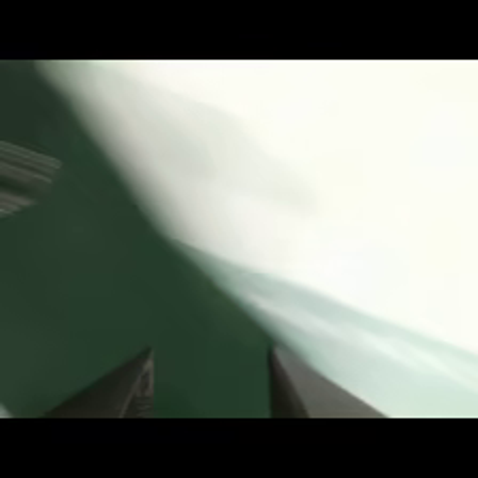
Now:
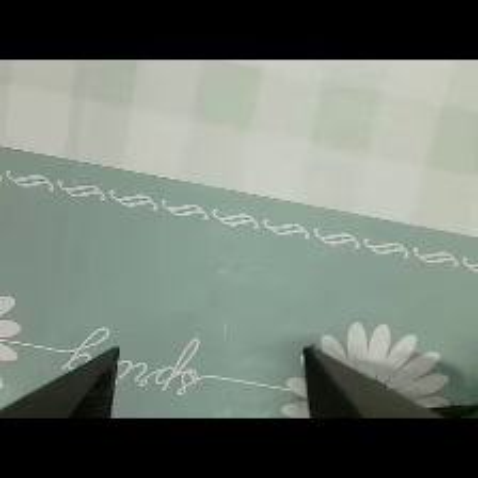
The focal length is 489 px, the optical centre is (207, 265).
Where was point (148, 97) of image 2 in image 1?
[331, 204]
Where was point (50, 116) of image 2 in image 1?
[213, 208]
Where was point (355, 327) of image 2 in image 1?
out of view
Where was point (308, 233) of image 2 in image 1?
out of view
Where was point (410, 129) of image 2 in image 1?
out of view
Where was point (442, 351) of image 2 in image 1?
out of view
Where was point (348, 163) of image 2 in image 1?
out of view
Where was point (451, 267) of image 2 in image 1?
out of view
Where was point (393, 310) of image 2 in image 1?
out of view
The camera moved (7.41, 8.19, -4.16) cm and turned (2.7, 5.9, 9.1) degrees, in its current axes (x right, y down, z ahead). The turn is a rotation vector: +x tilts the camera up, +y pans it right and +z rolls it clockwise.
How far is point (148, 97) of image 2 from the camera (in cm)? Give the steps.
Same point in image 1: (331, 204)
Lens distortion: small
Corrected for the turn = (331, 204) rotated by (-2.7, -5.9, -9.1) degrees = (269, 214)
Disparity in x = 269 - 148 = 121 px
Pixels from centre = 269 - 207 = 62 px
Depth = (focal length * move right - pixels from centre * move ahead) / disparity = (489 * 7.41 - 62 * (-4.16)) / 121 = (3623.49 - (-257.92)) / 121 = 3881.41 / 121 = 32.1 cm
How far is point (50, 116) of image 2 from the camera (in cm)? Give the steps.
Same point in image 1: (213, 208)
Lens distortion: small
Corrected for the turn = (213, 208) rotated by (-2.7, -5.9, -9.1) degrees = (156, 235)
Disparity in y = 235 - 116 = 119 px
Pixels from centre = 235 - 265 = -30 px
Depth = (focal length * move down - pixels from centre * move ahead) / disparity = (489 * 8.19 - (-30) * (-4.16)) / 119 = (4004.91 - 124.8) / 119 = 3880.11 / 119 = 32.6 cm
